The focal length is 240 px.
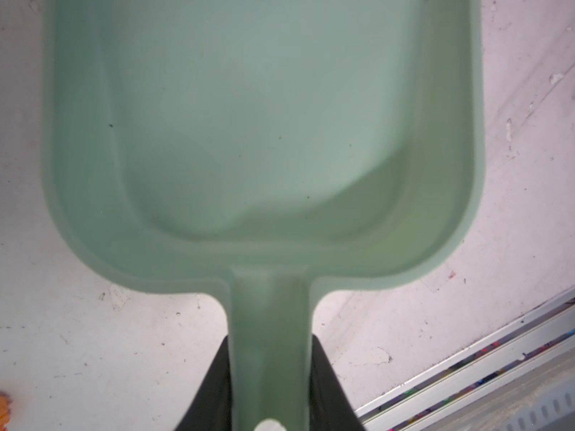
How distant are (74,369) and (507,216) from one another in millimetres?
293

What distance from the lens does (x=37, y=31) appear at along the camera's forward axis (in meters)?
0.097

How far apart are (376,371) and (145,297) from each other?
17.1cm

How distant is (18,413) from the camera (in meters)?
0.152

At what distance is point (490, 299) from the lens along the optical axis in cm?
18.4

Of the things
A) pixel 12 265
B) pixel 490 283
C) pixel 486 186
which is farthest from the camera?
pixel 490 283

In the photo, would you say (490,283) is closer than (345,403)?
No

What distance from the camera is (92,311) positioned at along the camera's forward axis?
13.9 centimetres

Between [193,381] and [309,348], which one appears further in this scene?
[193,381]

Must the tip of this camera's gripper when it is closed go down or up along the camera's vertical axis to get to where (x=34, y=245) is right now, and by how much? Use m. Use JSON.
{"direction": "up", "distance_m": 0.035}

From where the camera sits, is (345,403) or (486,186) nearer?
(345,403)

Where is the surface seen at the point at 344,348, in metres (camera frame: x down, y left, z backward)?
(0.088, -0.040, -0.176)

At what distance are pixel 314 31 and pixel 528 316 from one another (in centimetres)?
24.5

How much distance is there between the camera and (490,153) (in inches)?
5.92

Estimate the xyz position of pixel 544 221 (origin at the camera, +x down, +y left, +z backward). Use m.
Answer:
(0.003, -0.167, -0.171)

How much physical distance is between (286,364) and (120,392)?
0.157m

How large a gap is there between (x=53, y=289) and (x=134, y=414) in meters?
0.102

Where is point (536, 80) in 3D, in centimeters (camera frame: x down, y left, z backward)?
(-6.9, -13.6, -14.2)

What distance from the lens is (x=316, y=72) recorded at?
113 mm

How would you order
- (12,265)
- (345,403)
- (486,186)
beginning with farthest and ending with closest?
(486,186), (12,265), (345,403)

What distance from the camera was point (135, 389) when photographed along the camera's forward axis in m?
0.160

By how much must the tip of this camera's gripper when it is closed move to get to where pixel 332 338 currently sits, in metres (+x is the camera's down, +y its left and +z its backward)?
(0.030, -0.037, -0.078)

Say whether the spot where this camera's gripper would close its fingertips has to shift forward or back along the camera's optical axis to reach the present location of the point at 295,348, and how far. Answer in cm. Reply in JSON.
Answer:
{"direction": "back", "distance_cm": 1.9}

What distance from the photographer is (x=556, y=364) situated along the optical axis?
219 millimetres

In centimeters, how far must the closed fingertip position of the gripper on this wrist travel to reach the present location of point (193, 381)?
10.8

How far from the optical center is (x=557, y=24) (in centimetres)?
13.4

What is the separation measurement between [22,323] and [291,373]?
0.169m
